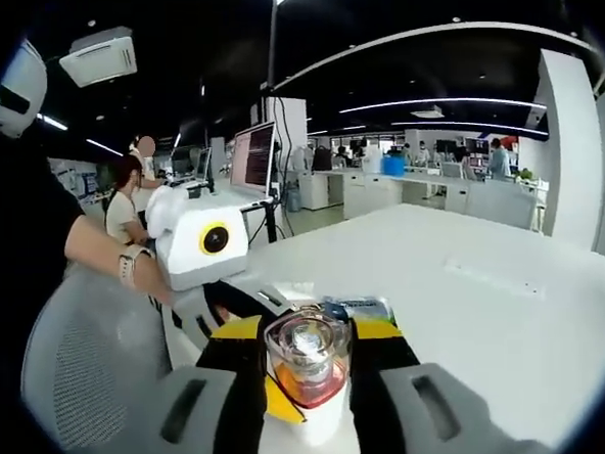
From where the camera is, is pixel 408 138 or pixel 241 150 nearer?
pixel 241 150

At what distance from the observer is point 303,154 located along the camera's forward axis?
3.860 meters

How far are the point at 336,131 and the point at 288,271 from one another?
5.250 metres

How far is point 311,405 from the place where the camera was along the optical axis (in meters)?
0.090

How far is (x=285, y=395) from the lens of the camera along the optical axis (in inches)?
3.77

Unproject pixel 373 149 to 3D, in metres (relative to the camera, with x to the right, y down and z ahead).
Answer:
(0.986, -1.075, 2.752)

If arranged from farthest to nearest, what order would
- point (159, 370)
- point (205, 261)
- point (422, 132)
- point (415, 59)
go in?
point (422, 132) > point (415, 59) > point (159, 370) > point (205, 261)

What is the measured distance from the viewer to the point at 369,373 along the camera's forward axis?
0.211 ft

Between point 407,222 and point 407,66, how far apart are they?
3367 millimetres

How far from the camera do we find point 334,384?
95 millimetres

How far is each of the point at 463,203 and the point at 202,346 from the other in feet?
7.607

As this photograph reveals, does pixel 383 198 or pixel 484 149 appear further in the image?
pixel 484 149

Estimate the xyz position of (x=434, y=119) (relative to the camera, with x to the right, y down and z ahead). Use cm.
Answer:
(331.6, -271.1, 417.1)

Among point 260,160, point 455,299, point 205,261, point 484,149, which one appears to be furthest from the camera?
point 484,149

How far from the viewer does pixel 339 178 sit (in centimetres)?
392.4

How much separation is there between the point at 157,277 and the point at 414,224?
808mm

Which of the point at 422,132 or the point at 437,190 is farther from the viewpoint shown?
the point at 422,132

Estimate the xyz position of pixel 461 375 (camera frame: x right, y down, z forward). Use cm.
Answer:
(19.9, 19.1, 16.6)

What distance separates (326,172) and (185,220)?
11.554 ft

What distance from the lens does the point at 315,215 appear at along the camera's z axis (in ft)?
11.915

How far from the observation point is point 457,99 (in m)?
2.987

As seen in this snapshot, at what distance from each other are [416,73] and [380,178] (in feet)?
7.331

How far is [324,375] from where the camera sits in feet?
0.303
